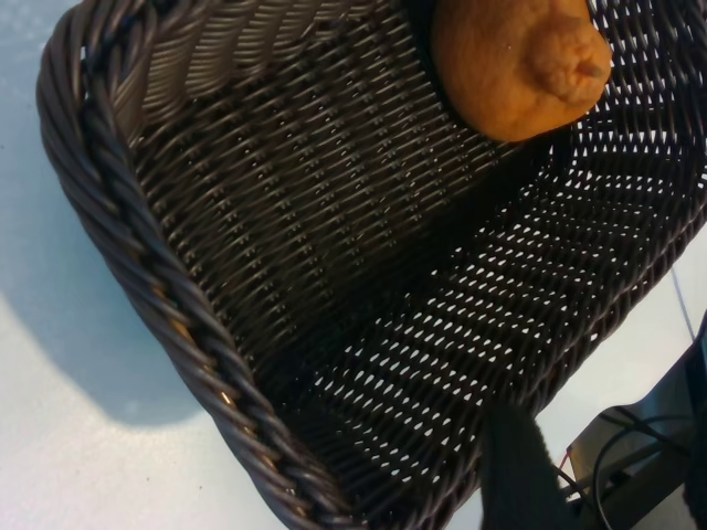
Where in the image can you see the basket? Answer "not visible" if you can't see it.
column 120, row 209
Locate the orange and estimate the distance from the camera (centimeters). Answer "not visible" if you can't see it.
column 515, row 61, 22.8 centimetres
